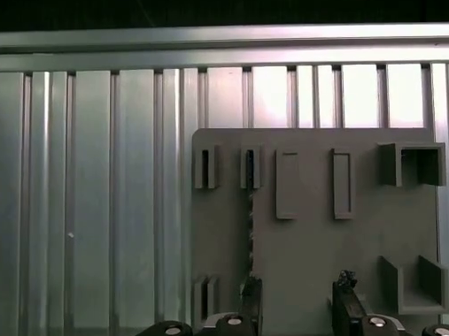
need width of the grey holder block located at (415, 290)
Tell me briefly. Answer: 4.9 centimeters, roughly.
